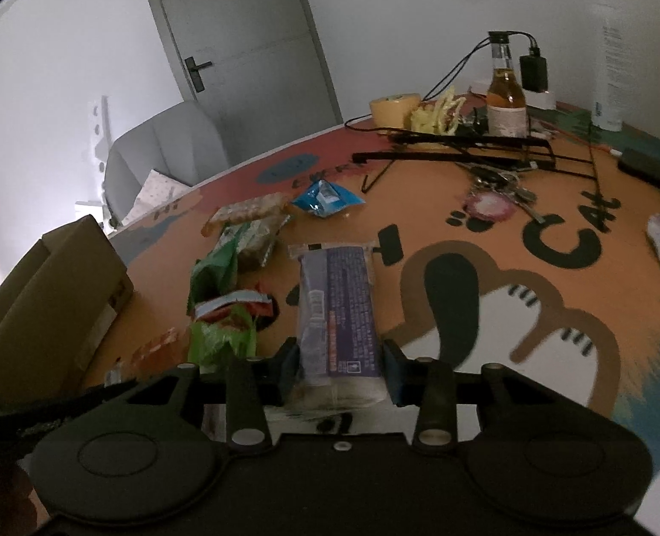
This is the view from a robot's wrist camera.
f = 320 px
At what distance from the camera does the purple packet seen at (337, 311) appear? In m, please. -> 0.147 meters.
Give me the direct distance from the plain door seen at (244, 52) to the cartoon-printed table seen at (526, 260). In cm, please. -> 192.7 centimeters.
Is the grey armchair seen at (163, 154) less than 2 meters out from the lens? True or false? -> True.
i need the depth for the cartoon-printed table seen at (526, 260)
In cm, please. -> 18.9 centimeters.
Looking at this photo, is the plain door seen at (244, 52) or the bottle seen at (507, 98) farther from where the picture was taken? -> The plain door.
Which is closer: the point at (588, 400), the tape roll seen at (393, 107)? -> The point at (588, 400).
